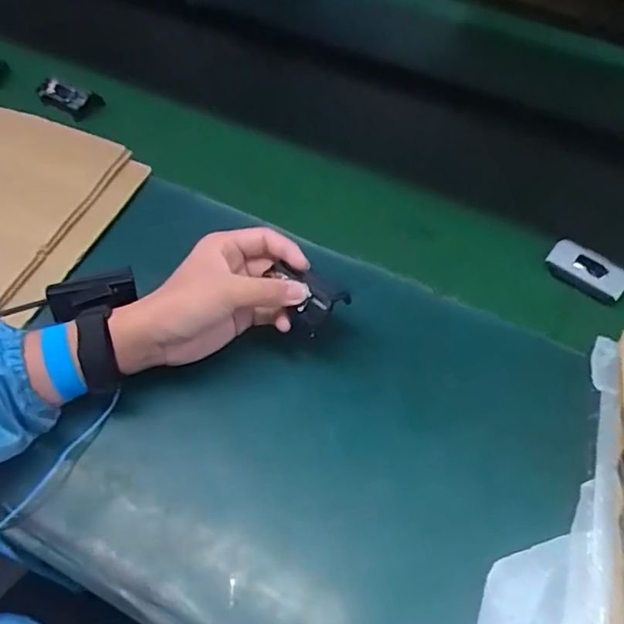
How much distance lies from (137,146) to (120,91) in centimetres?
8.2

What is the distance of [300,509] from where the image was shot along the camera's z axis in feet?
1.505

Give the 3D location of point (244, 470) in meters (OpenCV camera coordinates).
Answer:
(-0.055, 0.130, 0.472)

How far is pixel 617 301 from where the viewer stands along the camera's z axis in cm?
54.5

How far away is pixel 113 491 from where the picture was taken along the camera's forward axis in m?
0.455

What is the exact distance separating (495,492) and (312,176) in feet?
1.355

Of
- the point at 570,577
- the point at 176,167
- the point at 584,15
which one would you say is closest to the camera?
the point at 570,577

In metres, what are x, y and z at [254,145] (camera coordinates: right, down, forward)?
(-0.068, -0.197, 0.681)

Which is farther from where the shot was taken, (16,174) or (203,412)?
(16,174)

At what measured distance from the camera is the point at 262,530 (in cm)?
45.1

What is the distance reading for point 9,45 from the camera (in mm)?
780

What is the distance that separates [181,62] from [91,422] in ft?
2.411

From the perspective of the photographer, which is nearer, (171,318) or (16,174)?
(171,318)

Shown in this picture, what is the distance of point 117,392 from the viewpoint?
0.469 meters

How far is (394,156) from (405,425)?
448 mm

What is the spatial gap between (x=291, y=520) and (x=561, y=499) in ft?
0.687

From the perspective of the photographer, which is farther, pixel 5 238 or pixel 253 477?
pixel 5 238

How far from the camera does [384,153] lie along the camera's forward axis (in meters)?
0.808

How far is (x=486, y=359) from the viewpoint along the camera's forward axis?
19.93 inches

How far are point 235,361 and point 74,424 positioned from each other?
139 mm

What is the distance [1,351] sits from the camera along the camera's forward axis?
1.409ft

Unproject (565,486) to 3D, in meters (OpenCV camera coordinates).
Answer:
(0.197, 0.136, 0.447)

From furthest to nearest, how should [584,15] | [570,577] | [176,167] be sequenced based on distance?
[584,15] > [176,167] > [570,577]
